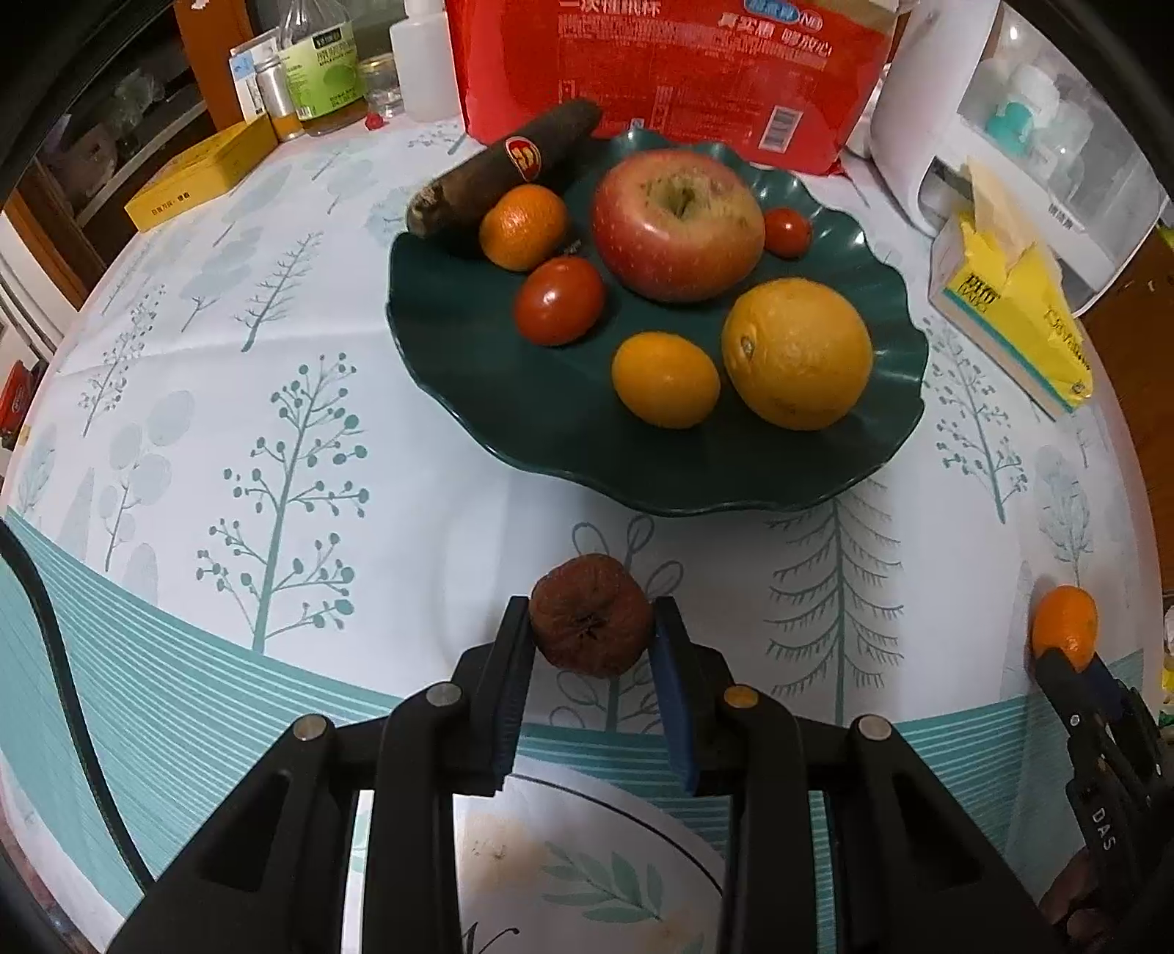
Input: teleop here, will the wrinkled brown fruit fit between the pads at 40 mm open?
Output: Yes.
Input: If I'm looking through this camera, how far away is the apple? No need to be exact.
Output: 130 mm.
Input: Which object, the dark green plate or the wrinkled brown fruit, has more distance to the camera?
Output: The dark green plate.
